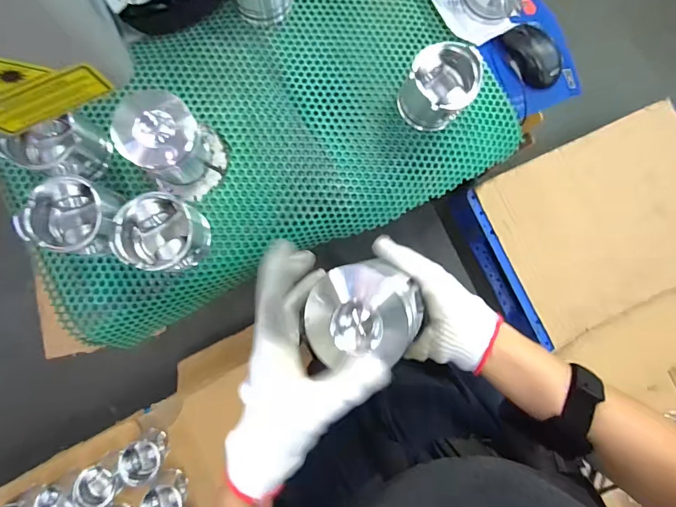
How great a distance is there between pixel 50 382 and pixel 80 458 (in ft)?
1.81

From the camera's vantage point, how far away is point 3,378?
1.37m

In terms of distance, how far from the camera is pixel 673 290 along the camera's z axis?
133.5 centimetres

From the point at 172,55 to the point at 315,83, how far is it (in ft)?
0.71

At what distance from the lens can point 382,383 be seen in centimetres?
27.7

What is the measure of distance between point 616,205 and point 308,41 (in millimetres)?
1199

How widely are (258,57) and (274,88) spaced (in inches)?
2.23

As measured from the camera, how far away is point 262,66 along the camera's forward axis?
56.0 cm

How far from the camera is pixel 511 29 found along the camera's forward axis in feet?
2.00

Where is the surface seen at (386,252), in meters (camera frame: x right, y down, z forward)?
(0.046, -0.003, 0.378)

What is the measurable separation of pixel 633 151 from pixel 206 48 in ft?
4.27

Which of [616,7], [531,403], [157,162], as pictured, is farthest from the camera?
[616,7]

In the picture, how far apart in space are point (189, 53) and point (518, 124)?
0.52 m

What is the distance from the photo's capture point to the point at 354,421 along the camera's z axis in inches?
16.96

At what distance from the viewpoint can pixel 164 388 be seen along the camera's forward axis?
152.3 centimetres

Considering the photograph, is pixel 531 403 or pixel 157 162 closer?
pixel 531 403

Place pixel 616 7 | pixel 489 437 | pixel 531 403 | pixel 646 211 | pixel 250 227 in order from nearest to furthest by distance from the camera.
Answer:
1. pixel 531 403
2. pixel 489 437
3. pixel 250 227
4. pixel 646 211
5. pixel 616 7

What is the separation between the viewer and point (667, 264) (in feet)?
4.33

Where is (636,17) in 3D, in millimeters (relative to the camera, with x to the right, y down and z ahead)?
(1083, -864, 1374)

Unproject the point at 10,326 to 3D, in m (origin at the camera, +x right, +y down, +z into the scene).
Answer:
(-1.150, 0.249, 1.370)

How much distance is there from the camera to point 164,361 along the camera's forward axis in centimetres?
152.6

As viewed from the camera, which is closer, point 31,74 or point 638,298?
point 31,74
